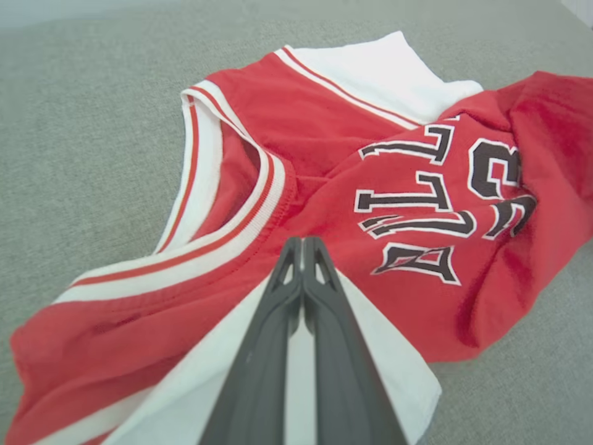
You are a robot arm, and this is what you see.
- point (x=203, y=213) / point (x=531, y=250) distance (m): 0.18
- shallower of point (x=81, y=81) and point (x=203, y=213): point (x=203, y=213)
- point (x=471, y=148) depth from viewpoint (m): 0.18
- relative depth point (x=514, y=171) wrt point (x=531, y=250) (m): 0.03
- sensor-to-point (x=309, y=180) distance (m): 0.16
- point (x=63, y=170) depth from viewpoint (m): 0.16
